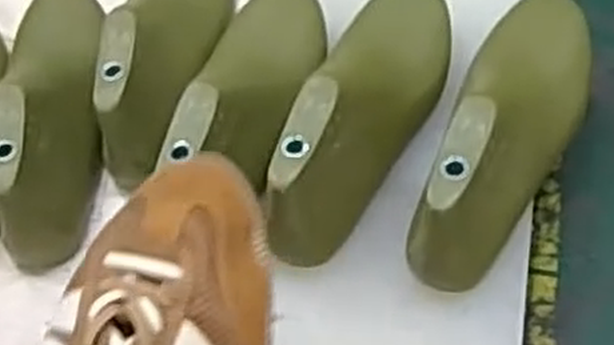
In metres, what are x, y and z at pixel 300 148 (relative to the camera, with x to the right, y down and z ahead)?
(-0.004, -0.014, 0.574)

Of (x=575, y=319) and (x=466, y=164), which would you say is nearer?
(x=466, y=164)

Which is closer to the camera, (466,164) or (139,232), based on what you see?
(139,232)

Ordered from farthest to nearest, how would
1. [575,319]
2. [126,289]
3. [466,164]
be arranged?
[575,319]
[466,164]
[126,289]

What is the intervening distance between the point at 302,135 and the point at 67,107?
18.4 centimetres

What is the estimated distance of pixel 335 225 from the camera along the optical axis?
0.616 metres

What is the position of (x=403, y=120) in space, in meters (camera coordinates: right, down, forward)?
(0.066, -0.036, 0.655)

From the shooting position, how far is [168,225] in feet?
1.459

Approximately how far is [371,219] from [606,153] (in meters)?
0.190

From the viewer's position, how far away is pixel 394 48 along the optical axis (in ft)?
2.235

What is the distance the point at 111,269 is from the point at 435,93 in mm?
319

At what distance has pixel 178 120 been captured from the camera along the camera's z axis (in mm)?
591

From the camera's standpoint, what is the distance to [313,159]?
0.579 m

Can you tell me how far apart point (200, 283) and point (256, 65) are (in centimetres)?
28.2

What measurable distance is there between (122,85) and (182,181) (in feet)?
0.638

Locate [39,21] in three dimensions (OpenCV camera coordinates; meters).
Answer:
(-0.209, -0.118, 0.747)

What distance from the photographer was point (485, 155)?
0.563m

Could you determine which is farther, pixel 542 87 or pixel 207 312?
pixel 542 87

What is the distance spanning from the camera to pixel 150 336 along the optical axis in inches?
16.48

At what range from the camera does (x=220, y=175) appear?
0.461m

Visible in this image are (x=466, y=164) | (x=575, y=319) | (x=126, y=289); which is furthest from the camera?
(x=575, y=319)

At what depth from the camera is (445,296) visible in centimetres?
59.1

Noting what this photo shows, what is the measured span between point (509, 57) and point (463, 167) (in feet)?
0.474
